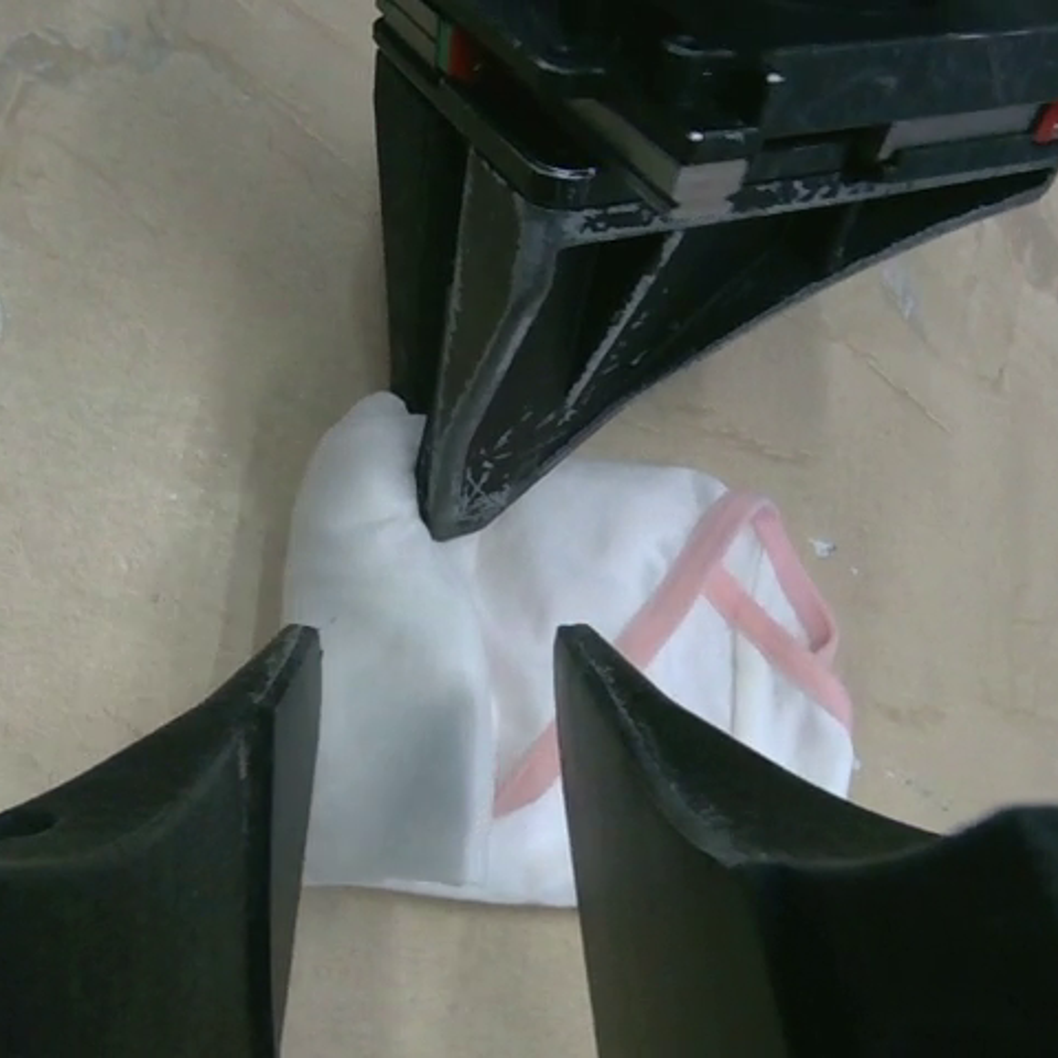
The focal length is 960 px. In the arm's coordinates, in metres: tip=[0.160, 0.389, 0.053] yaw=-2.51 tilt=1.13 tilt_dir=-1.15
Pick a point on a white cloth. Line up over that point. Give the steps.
White cloth: at (633, 552)
Going straight down, the gripper lands at: (383, 653)
Gap right in the image ≈ 0.065 m
Gap up in the image ≈ 0.026 m
Image right, in the arm's axes = (cos(yaw), sin(yaw)) = (cos(-2.51), sin(-2.51)) = (-0.807, -0.590)
Image up, in the arm's axes = (-sin(yaw), cos(yaw)) = (0.590, -0.807)
Move = gap right · image right + gap up · image up = 0.065 · (-0.807, -0.590) + 0.026 · (0.590, -0.807) = (-0.037, -0.059) m
Target = tip + move = (0.160, 0.389) + (-0.037, -0.059) = (0.123, 0.330) m
Length of the move = √((-0.037)² + (-0.059)²) = 0.070 m
Lined up already (within 0.02 m)? 0.070 ≥ 0.02, so no
